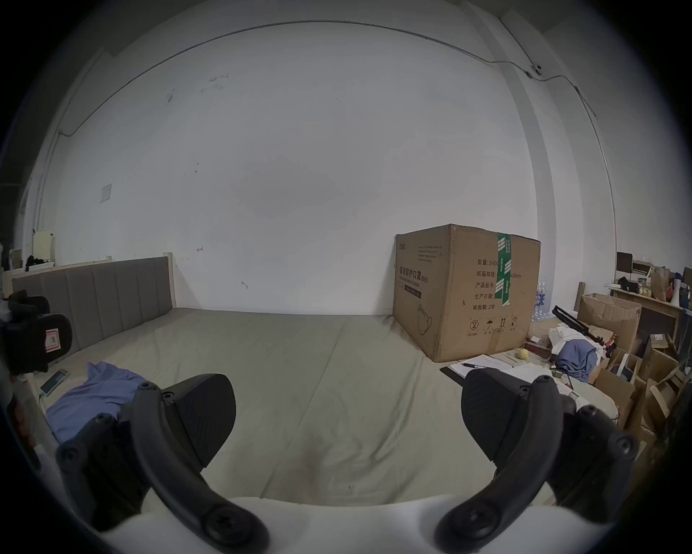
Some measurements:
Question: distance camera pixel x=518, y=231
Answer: approximately 124.5 cm

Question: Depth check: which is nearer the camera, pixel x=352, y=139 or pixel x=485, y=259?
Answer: pixel x=485, y=259

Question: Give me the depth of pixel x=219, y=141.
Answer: approximately 102.5 cm

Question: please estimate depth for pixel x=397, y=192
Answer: approximately 117.2 cm

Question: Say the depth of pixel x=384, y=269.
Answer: approximately 123.1 cm

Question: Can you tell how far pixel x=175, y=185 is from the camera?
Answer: approximately 103.0 cm

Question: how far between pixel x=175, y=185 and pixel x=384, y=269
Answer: approximately 157.8 cm

